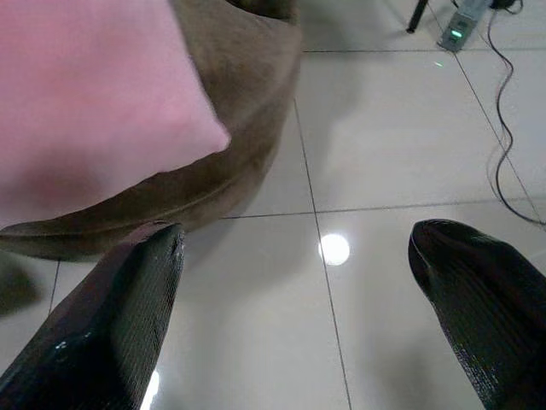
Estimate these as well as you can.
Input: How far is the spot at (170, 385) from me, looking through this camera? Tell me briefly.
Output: Approximately 0.659 meters.
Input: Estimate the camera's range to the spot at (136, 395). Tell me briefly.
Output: Maybe 0.070 meters.
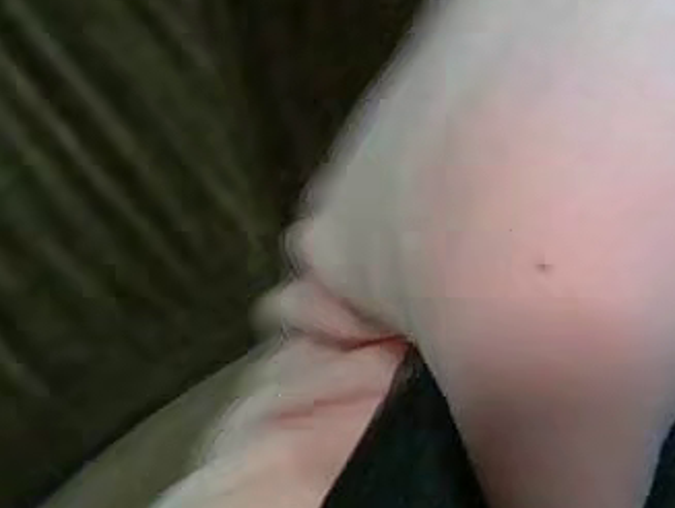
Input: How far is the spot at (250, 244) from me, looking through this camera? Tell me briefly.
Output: Approximately 0.603 meters.
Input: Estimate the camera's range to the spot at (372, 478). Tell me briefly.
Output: Maybe 0.067 meters.
